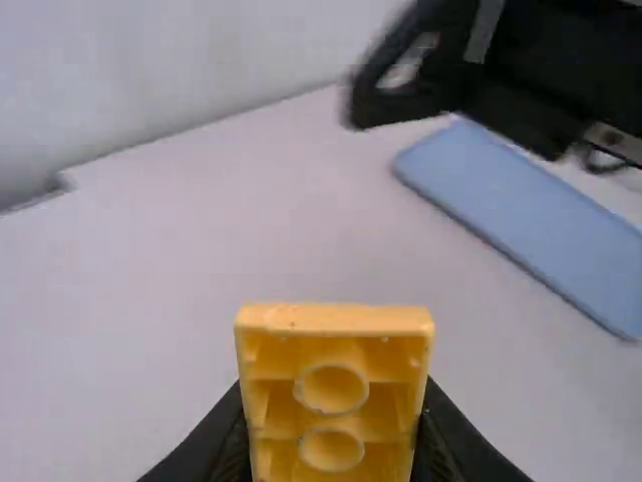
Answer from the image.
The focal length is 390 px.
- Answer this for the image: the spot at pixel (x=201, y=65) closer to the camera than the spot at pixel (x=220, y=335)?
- nope
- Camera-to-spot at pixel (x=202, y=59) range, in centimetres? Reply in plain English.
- Depth: 45.6 centimeters.
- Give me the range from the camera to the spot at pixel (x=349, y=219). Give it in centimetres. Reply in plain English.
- The depth is 45.9 centimeters.
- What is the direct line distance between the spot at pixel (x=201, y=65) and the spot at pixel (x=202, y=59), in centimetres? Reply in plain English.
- That's roughly 0.7 centimeters.
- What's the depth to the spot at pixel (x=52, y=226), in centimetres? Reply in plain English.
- The spot at pixel (x=52, y=226) sits about 33.6 centimeters away.
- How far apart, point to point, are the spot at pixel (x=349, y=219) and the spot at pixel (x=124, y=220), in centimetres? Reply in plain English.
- 23.5 centimeters
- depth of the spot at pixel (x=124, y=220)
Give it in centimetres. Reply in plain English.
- Depth: 36.3 centimeters.
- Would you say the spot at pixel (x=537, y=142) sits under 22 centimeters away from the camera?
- yep
